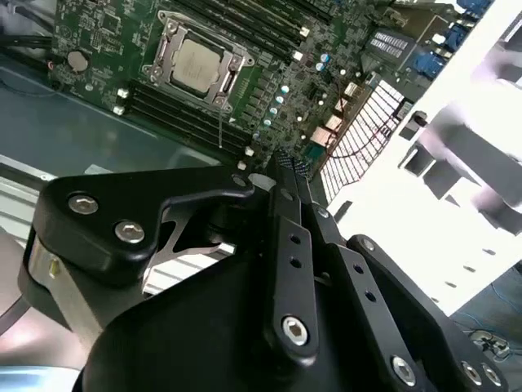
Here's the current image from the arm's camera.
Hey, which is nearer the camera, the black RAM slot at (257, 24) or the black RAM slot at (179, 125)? The black RAM slot at (257, 24) is nearer.
